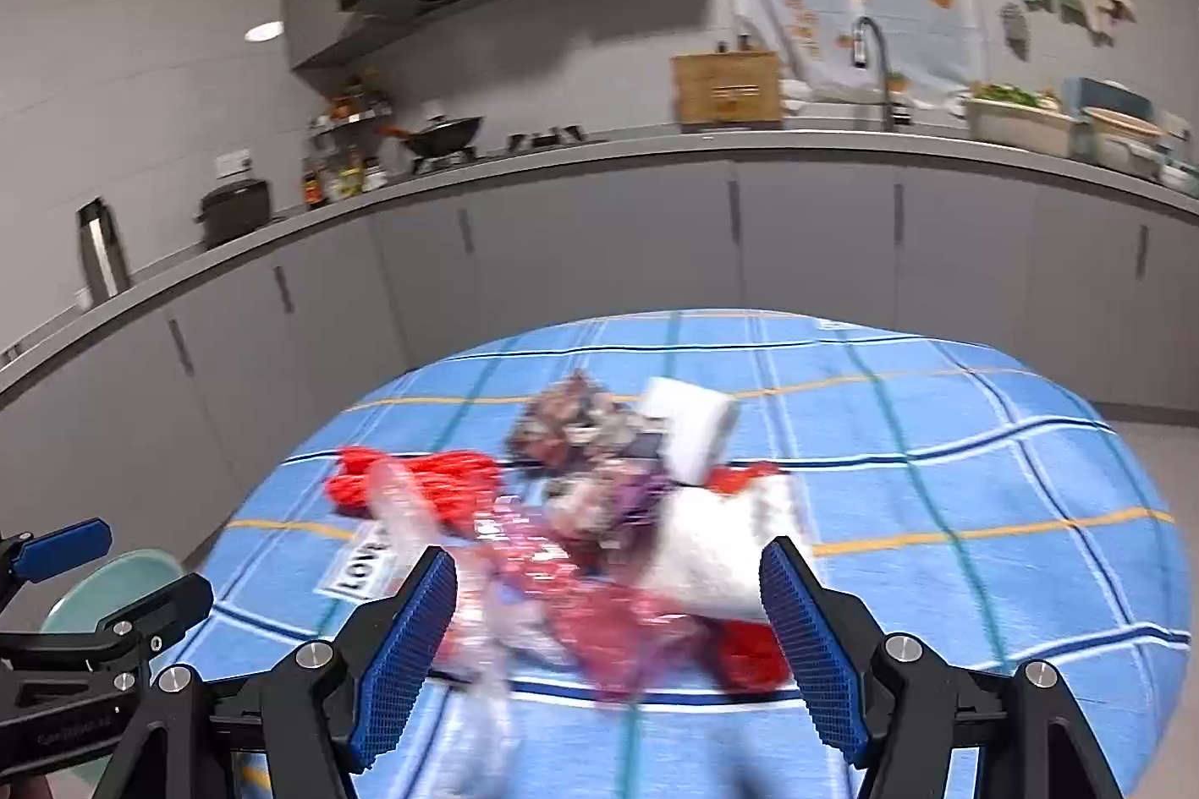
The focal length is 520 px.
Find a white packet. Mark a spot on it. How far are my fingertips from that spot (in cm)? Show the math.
Where the fingertips would meet: pixel (606, 559), depth ≈ 12.9 cm
White packet: pixel (690, 424), depth ≈ 26.7 cm
Forward = object depth - fingertip depth = 26.7 - 12.9 = 13.8 cm
Right of the fingertips ≈ 4.4 cm
Down from the fingertips ≈ -3.2 cm
Straight-line distance = √(forward² + right² + down²) = √(13.8² + 4.4² + (-3.2)²) = 14.8 cm
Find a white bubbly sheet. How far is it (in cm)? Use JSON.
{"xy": [720, 546], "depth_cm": 17.3}
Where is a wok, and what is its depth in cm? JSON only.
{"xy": [441, 136], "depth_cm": 159.2}
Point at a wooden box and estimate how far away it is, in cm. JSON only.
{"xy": [726, 87], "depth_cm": 144.1}
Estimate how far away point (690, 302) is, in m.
1.43
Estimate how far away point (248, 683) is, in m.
0.07
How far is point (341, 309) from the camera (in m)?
1.57
